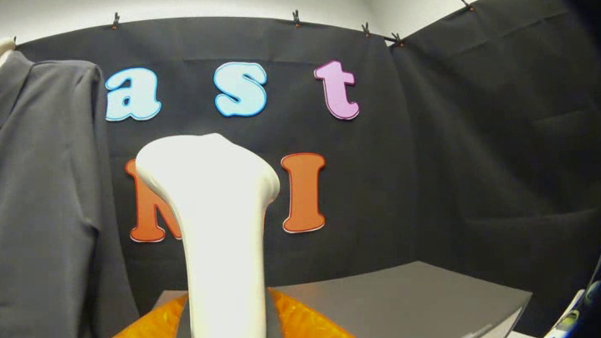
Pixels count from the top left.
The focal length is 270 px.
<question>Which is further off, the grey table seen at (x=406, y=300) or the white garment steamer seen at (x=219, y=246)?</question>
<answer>grey table</answer>
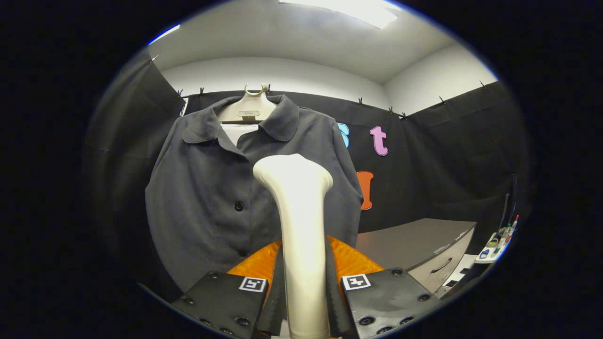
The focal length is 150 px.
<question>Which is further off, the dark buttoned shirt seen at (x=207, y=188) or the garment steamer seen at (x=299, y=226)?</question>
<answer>dark buttoned shirt</answer>
